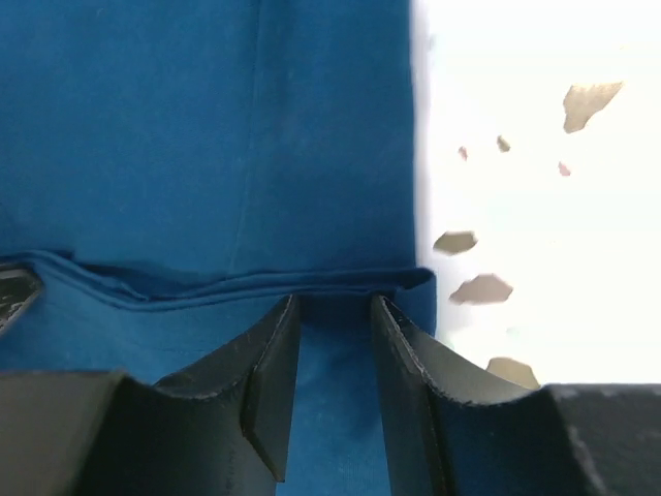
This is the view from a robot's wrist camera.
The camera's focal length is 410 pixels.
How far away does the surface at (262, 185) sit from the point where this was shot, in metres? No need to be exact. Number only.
0.14
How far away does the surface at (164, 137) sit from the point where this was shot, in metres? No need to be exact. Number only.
0.14
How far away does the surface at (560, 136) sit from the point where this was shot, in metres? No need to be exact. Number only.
0.12
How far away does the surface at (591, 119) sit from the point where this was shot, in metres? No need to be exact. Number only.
0.12
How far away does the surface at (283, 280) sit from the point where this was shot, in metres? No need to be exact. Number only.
0.15
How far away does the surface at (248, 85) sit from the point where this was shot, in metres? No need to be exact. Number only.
0.13
